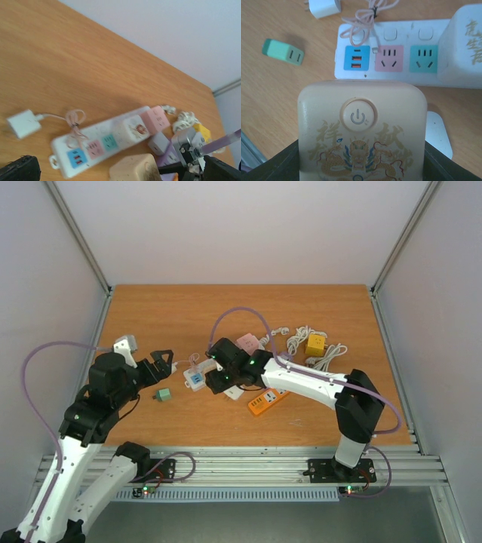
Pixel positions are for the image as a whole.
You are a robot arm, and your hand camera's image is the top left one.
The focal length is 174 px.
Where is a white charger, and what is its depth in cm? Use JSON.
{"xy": [23, 124], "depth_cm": 30.9}
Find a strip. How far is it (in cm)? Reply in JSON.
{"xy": [106, 141], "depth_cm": 38.8}
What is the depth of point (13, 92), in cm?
34.8
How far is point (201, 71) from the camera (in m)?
0.816
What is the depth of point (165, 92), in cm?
65.4
